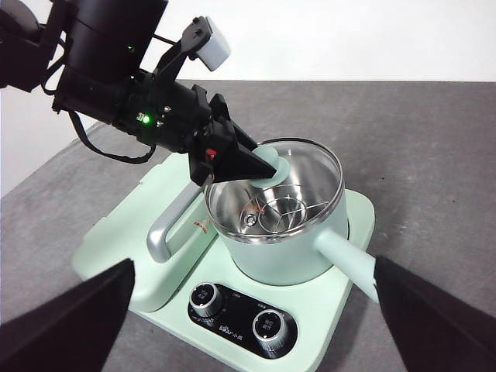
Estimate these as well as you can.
**Tell me the sideways distance I'd have to cover to line up with the lid seen at (253, 215). Give it in meters.**
0.001 meters to the left

**How far does the arm still need to advance before the fingertips are even with the lid seen at (253, 215)?
Options: 0.138 meters | 0.886 meters | 0.257 meters | 0.477 meters**
0.257 meters

